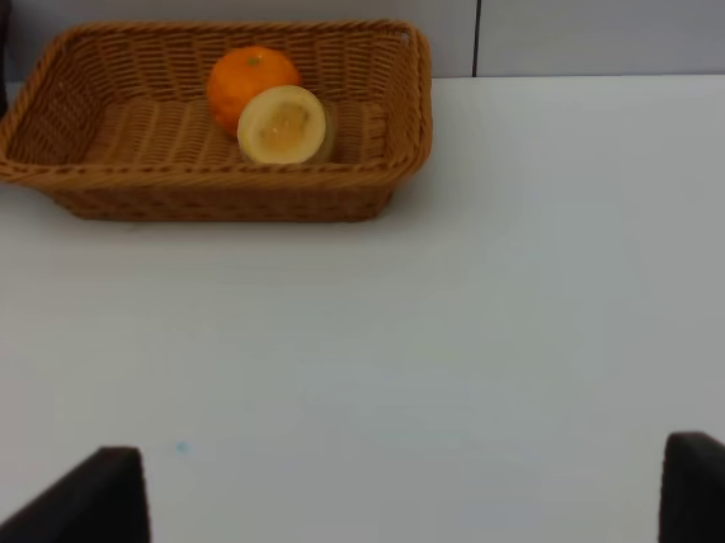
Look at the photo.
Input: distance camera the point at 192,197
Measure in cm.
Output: Approximately 50.6 cm.
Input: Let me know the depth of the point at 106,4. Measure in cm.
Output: 61.9 cm from the camera.
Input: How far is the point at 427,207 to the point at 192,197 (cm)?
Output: It comes to 16.1 cm.
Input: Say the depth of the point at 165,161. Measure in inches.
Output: 22.4 in.
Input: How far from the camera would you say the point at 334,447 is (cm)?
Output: I'd estimate 40.7 cm.
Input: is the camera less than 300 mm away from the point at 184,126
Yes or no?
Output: No.
